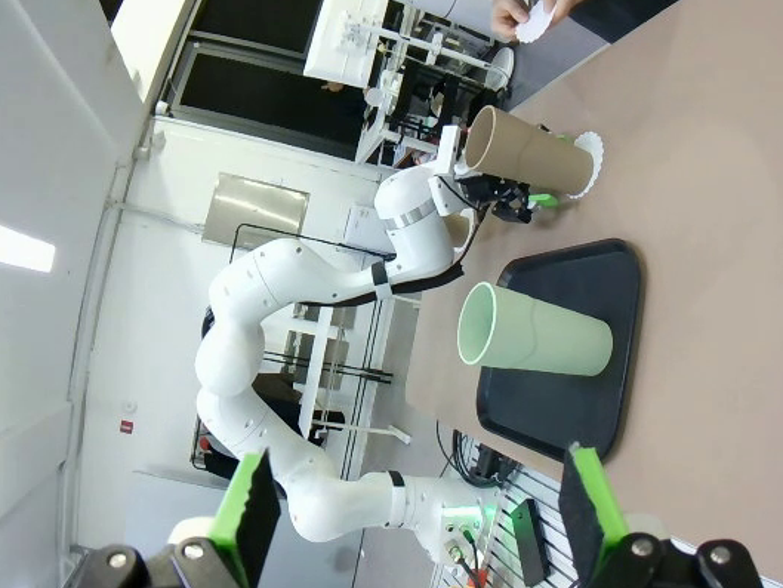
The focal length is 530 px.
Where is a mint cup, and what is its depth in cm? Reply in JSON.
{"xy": [509, 331], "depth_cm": 51.0}
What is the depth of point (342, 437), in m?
4.193
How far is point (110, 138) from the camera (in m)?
3.473
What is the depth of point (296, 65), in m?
4.632
